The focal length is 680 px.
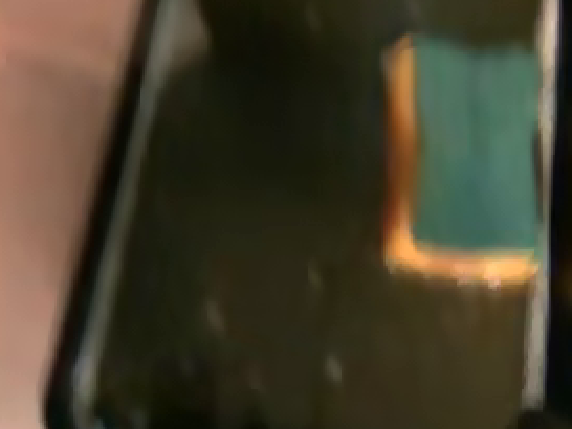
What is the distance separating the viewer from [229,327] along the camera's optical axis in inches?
10.30

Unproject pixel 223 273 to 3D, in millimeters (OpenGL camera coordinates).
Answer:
(-25, -23, -266)

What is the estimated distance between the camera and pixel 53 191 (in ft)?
0.880

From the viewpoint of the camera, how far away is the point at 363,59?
29.9 centimetres

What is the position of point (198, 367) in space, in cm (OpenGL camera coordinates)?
(-3.4, -5.7, -25.5)

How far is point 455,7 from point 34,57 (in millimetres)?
187

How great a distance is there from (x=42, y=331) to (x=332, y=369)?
0.112 metres

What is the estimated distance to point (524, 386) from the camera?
10.89 inches

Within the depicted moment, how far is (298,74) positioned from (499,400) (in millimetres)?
154

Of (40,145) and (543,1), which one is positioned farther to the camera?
(543,1)

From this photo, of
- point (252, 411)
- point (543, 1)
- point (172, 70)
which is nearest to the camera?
point (252, 411)

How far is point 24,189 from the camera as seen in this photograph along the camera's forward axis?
267mm

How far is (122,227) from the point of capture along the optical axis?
26.2 centimetres

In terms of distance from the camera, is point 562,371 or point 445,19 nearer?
point 562,371

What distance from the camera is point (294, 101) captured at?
0.949 feet

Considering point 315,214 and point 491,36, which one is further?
point 491,36

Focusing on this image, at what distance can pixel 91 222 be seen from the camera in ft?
0.831

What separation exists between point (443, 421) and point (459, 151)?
0.103 meters

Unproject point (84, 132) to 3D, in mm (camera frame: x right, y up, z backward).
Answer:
(-84, 34, -277)

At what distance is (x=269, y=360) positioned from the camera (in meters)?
0.261

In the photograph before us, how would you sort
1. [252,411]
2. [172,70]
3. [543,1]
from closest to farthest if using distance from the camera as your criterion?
[252,411] → [172,70] → [543,1]

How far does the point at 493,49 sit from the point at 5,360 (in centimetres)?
24.3

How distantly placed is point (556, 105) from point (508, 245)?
3.06 inches
